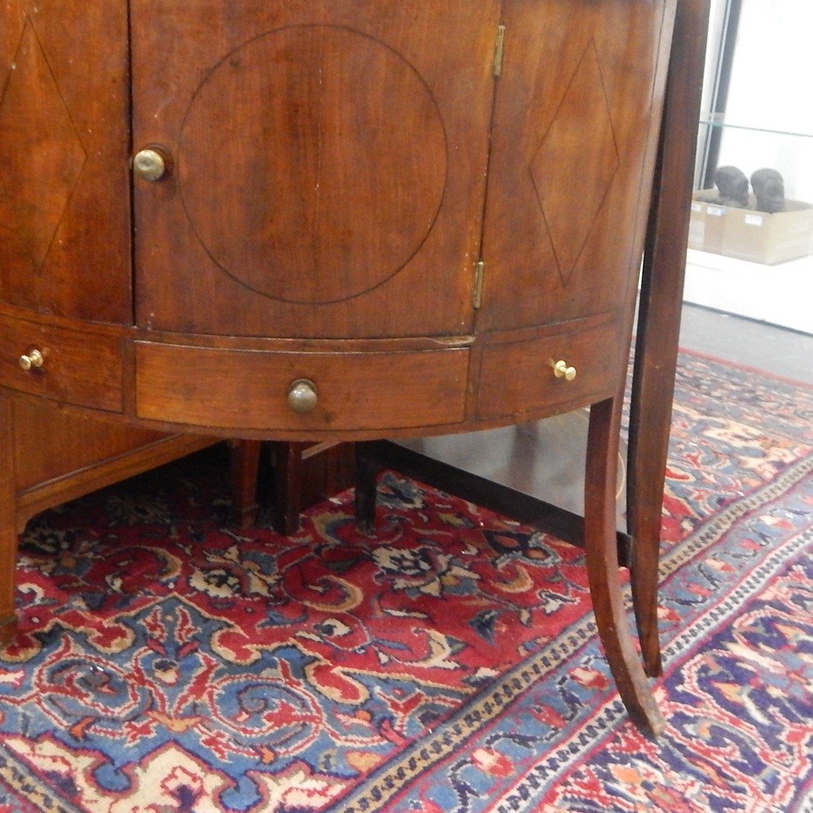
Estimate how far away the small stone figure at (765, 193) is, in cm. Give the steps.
Edges: (768, 168), (768, 213)
Real span ≈ 14.2 cm
Apparent span = 213 - 168 = 45 px
Focal length ≈ 1010 px
Depth = focal length × real span / apparent span = 1010 × 14.2 / 45 = 318.7 cm
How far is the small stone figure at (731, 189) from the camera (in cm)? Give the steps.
Edges: (731, 166), (731, 206)
Real span ≈ 12.9 cm
Apparent span = 206 - 166 = 40 px
Depth = focal length × real span / apparent span = 1010 × 12.9 / 40 = 325.7 cm
